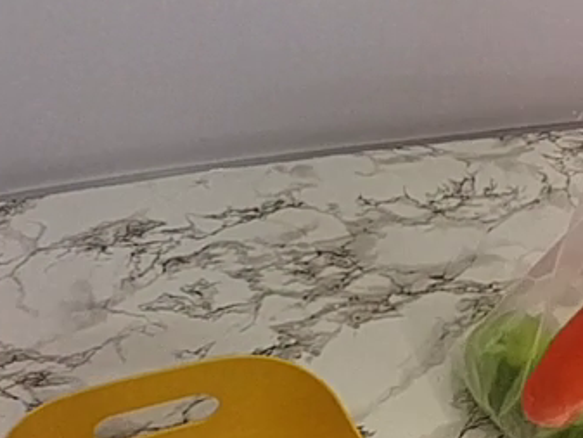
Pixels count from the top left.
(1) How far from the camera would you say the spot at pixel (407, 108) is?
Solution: About 26.8 in
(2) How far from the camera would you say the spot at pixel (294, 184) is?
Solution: About 24.4 in
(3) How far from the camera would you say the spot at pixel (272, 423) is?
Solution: About 14.9 in
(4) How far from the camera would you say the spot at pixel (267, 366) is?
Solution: About 13.4 in
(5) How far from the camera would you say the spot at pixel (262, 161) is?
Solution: About 25.9 in
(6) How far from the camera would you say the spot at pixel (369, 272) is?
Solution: About 21.4 in
